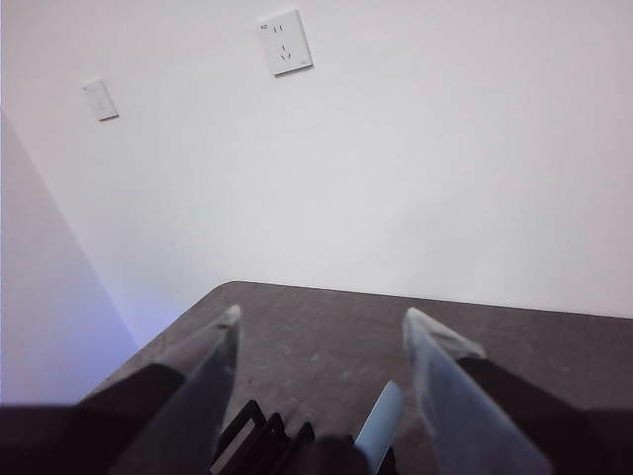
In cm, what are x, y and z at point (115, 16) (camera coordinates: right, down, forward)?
(-40.8, -43.0, 87.4)

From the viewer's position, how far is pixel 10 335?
3.810 feet

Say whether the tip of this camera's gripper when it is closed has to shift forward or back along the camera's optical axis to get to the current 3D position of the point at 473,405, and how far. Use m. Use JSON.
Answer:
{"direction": "back", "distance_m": 0.046}

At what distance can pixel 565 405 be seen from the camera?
8.1 centimetres

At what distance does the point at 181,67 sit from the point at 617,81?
0.719m

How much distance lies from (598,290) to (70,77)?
1.144 m

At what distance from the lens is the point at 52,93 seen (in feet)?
3.545

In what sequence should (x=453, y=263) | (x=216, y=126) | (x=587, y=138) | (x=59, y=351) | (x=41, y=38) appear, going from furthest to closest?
(x=59, y=351), (x=41, y=38), (x=216, y=126), (x=453, y=263), (x=587, y=138)

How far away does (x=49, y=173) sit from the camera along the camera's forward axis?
126.5cm

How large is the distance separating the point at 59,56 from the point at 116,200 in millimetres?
355

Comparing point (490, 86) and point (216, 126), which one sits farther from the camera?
point (216, 126)

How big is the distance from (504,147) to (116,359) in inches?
50.91

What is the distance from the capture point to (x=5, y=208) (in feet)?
3.820

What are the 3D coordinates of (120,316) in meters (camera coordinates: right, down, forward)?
(-0.649, 0.254, 1.425)

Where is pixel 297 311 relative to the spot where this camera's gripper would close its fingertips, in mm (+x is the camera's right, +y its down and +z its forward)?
(-57, 132, 801)

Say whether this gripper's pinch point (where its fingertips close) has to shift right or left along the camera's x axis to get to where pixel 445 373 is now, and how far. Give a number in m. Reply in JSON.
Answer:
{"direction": "right", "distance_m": 0.027}

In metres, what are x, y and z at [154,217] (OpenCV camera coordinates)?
(-0.429, -0.048, 1.131)

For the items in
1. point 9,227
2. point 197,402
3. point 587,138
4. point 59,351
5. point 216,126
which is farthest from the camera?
point 59,351

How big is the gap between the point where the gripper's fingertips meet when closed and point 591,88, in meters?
0.575

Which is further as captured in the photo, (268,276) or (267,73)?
(268,276)

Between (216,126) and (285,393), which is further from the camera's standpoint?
(216,126)

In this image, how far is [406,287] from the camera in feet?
2.853

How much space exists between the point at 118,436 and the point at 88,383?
4.876 feet

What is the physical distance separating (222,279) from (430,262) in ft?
1.835

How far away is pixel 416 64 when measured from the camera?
0.647 m

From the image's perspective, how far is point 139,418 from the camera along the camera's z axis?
0.073 metres

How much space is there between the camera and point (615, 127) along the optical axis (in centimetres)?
56.3
